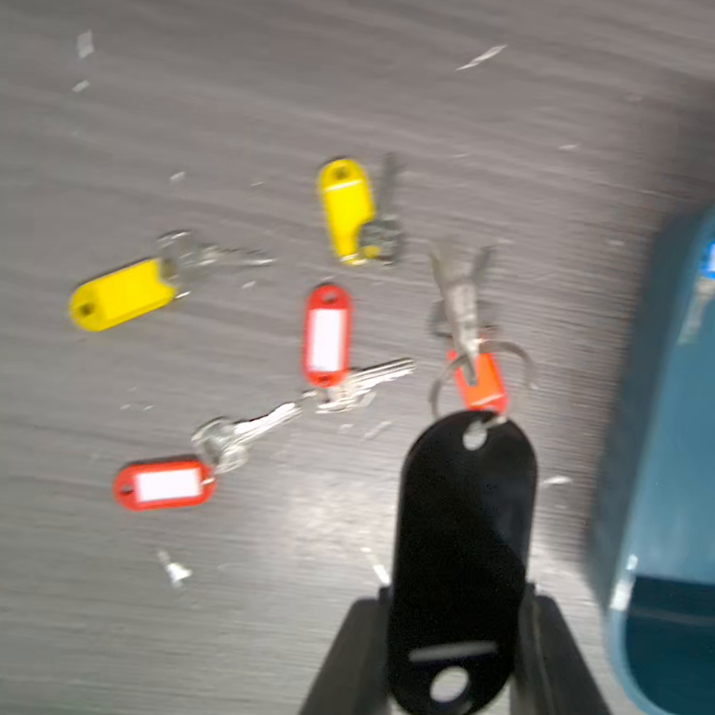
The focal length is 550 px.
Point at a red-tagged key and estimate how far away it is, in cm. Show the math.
Pixel: (157, 484)
Edges: (114, 490), (214, 478)
Apparent span = sqrt((214 - 114)^2 + (490 - 478)^2) = 101 px
Physical span ≈ 5.0 cm
Distance from the camera = focal length * physical span / apparent span = 550 * 5.0 / 101 = 27.2 cm
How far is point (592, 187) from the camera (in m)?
0.290
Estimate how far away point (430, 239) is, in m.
0.283
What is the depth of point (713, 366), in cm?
30.4
